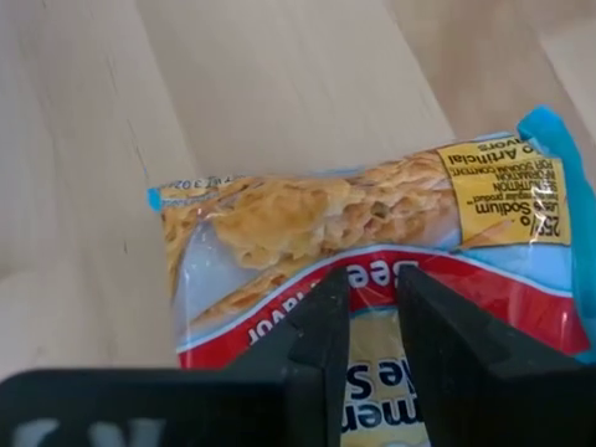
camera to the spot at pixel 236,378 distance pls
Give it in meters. Roughly 0.037m
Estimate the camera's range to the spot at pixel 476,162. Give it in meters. Roughly 0.109m
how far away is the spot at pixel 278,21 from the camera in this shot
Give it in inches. Roughly 6.2in
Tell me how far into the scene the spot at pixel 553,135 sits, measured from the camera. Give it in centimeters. Roughly 11.2cm
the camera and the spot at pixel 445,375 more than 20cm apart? No
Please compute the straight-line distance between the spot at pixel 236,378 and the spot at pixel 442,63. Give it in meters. Roughly 0.148m
